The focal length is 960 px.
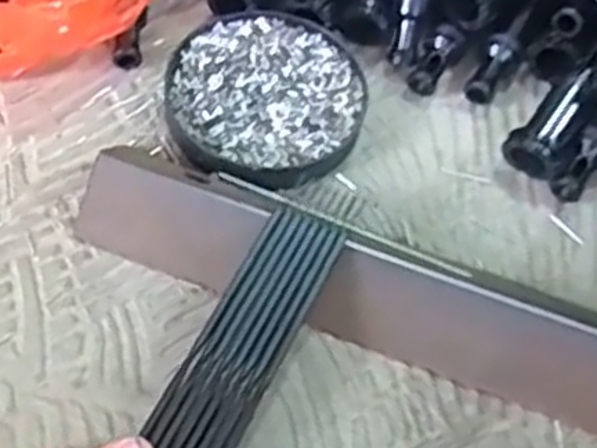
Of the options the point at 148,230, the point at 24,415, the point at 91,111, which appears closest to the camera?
the point at 24,415

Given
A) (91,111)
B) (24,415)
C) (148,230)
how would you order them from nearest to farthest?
(24,415), (148,230), (91,111)

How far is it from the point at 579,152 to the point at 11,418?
0.814ft

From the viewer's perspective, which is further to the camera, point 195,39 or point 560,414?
point 195,39

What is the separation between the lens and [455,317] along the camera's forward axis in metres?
0.348

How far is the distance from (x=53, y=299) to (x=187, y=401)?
0.231ft

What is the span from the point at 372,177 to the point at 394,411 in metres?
0.104

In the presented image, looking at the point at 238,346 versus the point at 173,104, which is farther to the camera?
the point at 173,104

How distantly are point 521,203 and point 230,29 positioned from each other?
144 millimetres

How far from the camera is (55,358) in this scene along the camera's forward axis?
340 millimetres

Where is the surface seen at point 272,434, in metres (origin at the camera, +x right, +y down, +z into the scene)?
(-0.009, 0.073, 0.334)

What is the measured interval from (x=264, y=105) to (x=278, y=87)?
0.011m

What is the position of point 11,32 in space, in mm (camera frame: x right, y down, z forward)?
(-113, -75, 369)

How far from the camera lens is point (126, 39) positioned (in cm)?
40.8

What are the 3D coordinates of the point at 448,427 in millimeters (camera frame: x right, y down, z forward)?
(53, 72, 345)

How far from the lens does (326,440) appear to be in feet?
1.104

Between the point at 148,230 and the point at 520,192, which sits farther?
the point at 520,192

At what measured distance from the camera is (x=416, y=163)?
410 mm

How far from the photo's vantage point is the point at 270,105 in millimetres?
407

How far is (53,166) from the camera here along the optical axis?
0.385 meters

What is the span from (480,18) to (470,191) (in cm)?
7.6

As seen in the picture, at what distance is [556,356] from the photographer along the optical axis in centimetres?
34.5

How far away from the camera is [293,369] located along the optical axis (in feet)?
1.143
